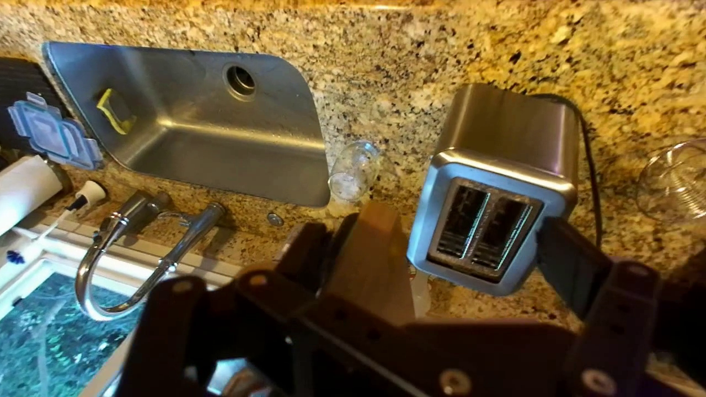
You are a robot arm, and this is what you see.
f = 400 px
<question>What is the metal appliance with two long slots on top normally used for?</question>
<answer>Toasting bread</answer>
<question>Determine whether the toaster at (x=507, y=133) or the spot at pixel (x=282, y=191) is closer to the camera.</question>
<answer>Should be the toaster at (x=507, y=133).</answer>
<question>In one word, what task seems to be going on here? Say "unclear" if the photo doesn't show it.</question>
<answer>Unclear</answer>
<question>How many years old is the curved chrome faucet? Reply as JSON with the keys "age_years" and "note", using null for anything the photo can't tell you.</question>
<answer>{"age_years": null, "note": "can't tell from the photo"}</answer>
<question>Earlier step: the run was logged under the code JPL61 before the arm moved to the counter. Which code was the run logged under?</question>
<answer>JPL61</answer>
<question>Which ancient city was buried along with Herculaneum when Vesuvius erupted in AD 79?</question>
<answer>Pompeii</answer>
